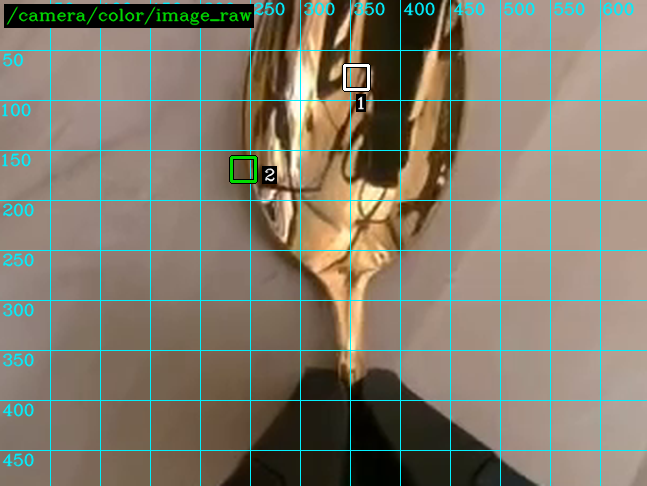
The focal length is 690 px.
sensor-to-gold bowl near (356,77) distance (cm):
8.9
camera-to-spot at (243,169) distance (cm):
9.3
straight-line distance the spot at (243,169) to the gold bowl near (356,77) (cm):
1.9
